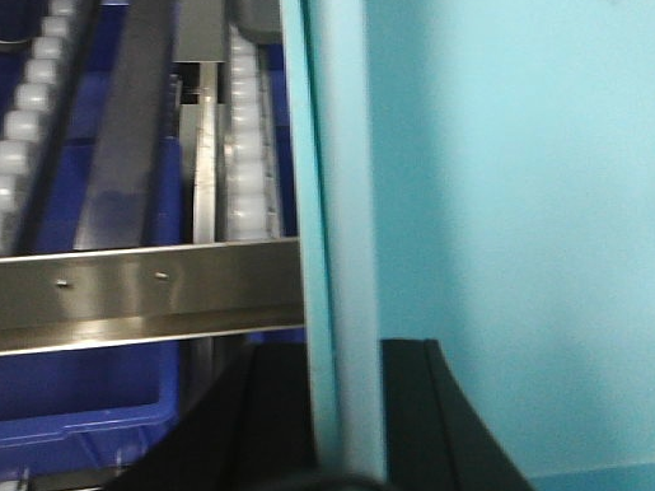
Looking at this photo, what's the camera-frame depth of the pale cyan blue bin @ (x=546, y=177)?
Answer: around 19.7 cm
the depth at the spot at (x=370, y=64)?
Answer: around 19.1 cm
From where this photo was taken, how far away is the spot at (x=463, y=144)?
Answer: around 19.5 cm
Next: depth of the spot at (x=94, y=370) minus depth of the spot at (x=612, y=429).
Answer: around 68.5 cm
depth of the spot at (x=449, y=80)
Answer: around 19.5 cm
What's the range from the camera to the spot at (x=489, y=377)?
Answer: around 19.9 cm
